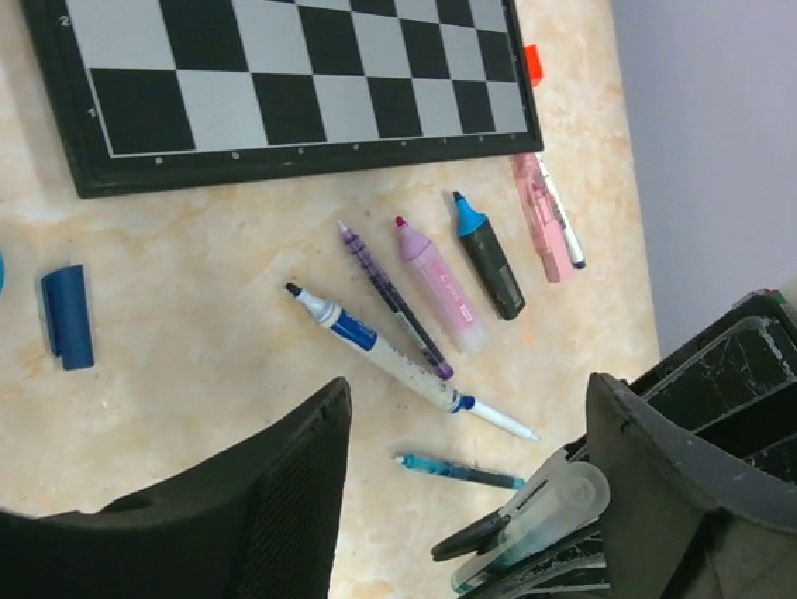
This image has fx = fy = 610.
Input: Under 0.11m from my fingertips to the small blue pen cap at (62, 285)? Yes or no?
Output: no
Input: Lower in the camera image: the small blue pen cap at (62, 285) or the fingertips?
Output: the fingertips
